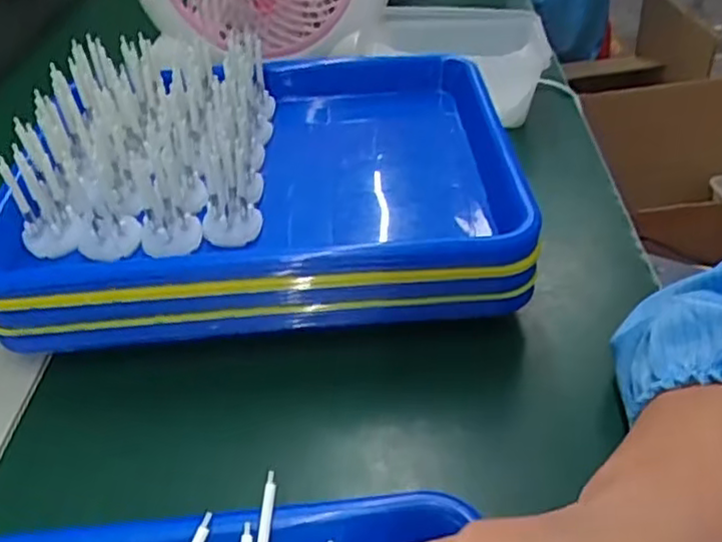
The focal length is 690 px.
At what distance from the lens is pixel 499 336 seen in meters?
0.436

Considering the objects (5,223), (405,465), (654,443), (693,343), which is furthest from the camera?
(5,223)

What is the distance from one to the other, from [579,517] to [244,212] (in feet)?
0.906

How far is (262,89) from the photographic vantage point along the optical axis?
515 mm

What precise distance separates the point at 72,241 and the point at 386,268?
7.54 inches

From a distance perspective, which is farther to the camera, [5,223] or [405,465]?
[5,223]

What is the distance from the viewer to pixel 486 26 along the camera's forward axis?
622 millimetres

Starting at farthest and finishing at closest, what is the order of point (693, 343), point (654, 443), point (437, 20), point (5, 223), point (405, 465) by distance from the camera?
point (437, 20)
point (5, 223)
point (405, 465)
point (693, 343)
point (654, 443)

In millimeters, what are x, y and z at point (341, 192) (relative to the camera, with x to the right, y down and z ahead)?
(-13, -52, 458)

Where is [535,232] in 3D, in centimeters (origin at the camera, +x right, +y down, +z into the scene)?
(10.0, -2.2, 39.4)

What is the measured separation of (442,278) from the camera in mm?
387

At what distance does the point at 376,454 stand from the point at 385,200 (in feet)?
0.535

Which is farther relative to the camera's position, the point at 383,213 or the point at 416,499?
the point at 383,213

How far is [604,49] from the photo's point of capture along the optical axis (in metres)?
2.306

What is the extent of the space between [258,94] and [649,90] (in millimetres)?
714

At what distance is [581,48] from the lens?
2.290 meters

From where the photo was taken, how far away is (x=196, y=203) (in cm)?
44.8

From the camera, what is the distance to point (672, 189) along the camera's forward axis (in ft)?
3.739

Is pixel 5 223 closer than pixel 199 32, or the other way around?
pixel 5 223

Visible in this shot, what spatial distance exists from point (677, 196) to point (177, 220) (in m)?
0.987

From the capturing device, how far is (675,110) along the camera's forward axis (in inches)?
41.42

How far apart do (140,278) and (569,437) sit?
25.5cm

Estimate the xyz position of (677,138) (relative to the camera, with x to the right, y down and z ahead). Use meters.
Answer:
(0.501, -0.209, 1.086)
